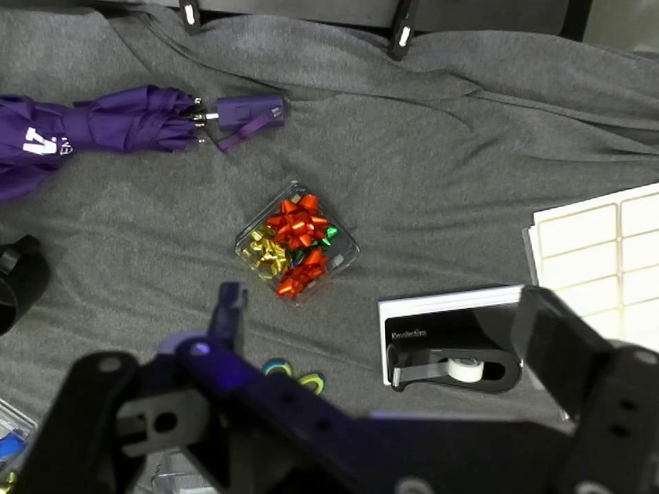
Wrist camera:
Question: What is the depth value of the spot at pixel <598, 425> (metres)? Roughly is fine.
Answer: That's 0.09 metres.

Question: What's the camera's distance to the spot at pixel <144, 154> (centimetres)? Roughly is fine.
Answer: I'd say 57 centimetres.

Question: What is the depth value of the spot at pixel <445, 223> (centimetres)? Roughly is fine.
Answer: It's about 65 centimetres away.

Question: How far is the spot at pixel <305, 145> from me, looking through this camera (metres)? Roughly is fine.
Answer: About 0.59 metres from the camera.

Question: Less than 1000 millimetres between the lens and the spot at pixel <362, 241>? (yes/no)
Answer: Yes

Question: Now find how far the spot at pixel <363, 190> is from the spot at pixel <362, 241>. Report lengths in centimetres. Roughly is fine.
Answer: 7 centimetres or so.

